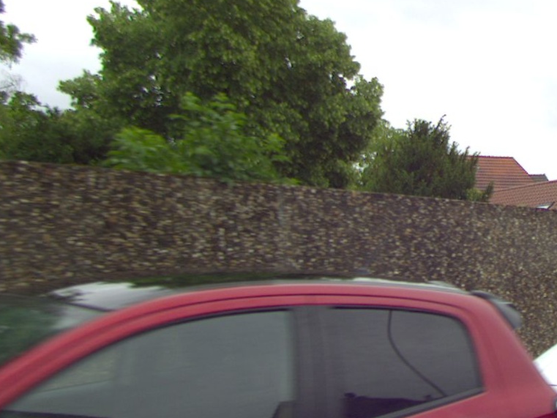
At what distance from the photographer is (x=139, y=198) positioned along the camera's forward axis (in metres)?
6.17

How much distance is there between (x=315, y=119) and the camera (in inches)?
782

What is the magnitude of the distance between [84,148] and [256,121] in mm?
4591

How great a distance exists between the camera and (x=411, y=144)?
3128cm

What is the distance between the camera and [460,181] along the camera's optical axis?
28608 millimetres

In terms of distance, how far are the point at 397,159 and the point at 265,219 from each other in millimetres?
24948

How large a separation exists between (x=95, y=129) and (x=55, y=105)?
127cm

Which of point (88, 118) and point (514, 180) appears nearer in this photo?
point (88, 118)

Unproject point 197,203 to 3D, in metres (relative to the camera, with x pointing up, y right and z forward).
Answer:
(0.03, -0.65, 6.38)

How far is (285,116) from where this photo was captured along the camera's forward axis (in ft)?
63.0

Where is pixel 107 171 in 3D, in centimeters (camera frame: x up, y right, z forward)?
(27, -129, 603)

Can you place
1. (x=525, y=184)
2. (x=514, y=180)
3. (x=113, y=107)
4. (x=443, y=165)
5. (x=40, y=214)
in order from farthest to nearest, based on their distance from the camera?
1. (x=514, y=180)
2. (x=525, y=184)
3. (x=443, y=165)
4. (x=113, y=107)
5. (x=40, y=214)

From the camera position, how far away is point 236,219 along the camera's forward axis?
21.4 ft

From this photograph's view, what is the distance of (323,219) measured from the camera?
23.0 ft

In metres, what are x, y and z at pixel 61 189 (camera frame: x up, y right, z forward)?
(0.12, -1.59, 5.88)

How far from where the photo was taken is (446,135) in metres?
31.0

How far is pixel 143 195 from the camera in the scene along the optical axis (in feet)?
20.3

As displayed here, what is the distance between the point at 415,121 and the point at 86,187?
26.9 metres

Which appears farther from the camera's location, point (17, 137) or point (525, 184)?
point (525, 184)

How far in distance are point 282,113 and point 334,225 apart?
1201 centimetres

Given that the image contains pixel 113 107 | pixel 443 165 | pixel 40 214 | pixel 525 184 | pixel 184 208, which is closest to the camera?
pixel 40 214

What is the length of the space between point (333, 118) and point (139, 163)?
527 inches

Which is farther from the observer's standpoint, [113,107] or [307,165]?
[307,165]
